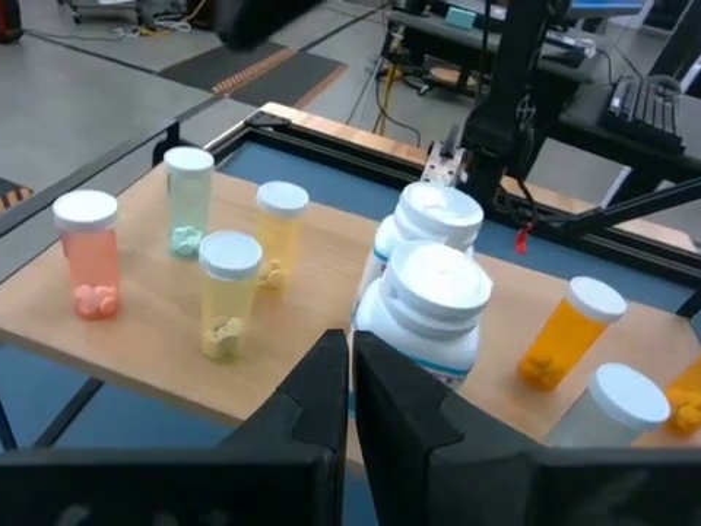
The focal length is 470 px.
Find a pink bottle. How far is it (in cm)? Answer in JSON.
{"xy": [85, 206], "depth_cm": 20.5}
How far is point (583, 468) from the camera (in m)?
0.035
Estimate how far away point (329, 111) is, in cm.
316.2
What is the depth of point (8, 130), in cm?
232.7
